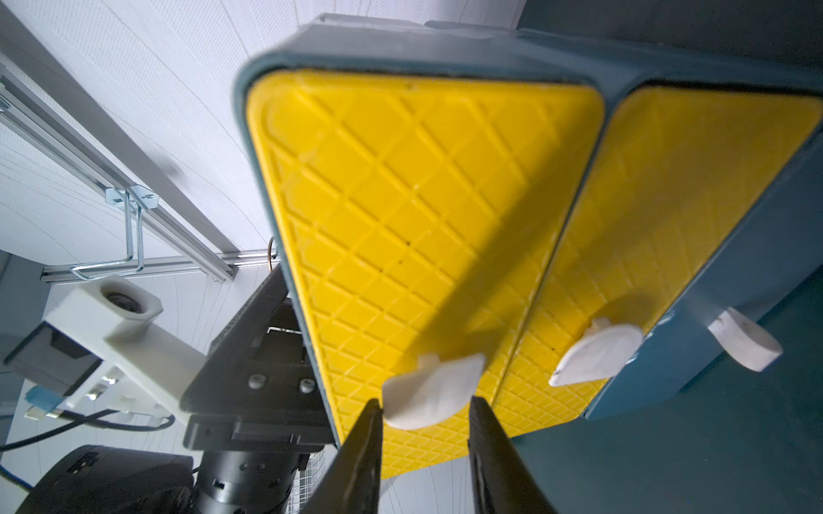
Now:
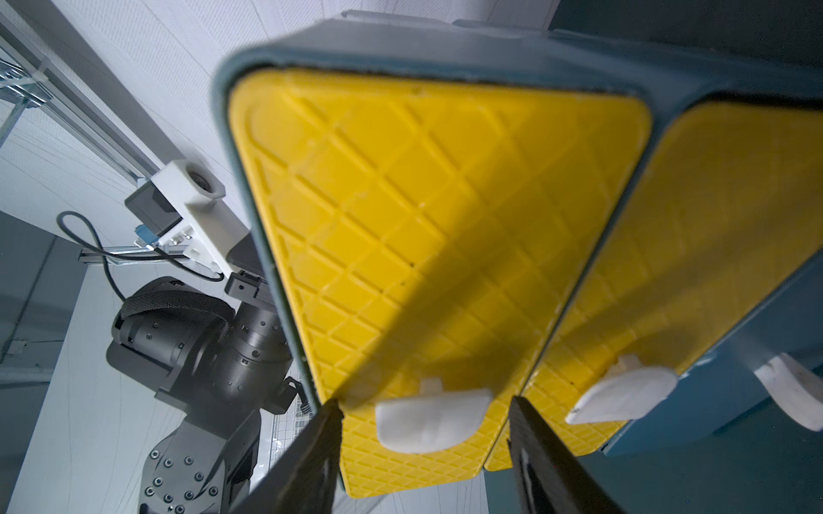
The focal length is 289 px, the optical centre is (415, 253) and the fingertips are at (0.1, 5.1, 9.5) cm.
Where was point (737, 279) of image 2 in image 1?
[685, 241]
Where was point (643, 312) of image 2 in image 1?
[610, 277]
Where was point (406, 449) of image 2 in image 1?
[411, 425]
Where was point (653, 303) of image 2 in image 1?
[618, 268]
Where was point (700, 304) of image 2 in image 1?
[657, 266]
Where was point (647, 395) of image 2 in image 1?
[619, 351]
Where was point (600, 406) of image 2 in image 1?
[578, 366]
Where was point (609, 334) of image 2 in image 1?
[583, 300]
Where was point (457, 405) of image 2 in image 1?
[455, 373]
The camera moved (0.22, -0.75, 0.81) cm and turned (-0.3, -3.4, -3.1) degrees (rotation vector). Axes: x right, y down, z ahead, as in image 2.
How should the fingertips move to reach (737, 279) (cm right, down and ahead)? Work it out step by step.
In image 1: (685, 241)
Lens distortion: small, but non-square pixels can throw off triangulation
Depth by eye ≈ 8.4 cm
Right of the camera = (x - centre x) × depth / focal length = (737 - 415) × 8.4 / 289 = 9.4 cm
Down from the camera = (y - centre y) × depth / focal length = (279 - 253) × 8.4 / 289 = 0.8 cm
From the fingertips = (right, down, depth) - fingertips = (9.4, 0.8, 8.4) - (0.1, 5.1, 9.5) = (9.3, -4.3, -1.1) cm
Between the fingers? no
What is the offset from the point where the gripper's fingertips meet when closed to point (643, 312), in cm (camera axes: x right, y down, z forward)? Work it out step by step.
In image 1: (610, 277)
Lens distortion: small, but non-square pixels can throw off triangulation
Depth by eye ≈ 8.8 cm
Right of the camera = (x - centre x) × depth / focal length = (643 - 415) × 8.8 / 289 = 6.9 cm
Down from the camera = (y - centre y) × depth / focal length = (312 - 253) × 8.8 / 289 = 1.8 cm
From the fingertips = (right, down, depth) - fingertips = (6.9, 1.8, 8.8) - (0.1, 5.1, 9.5) = (6.8, -3.3, -0.7) cm
Between the fingers? no
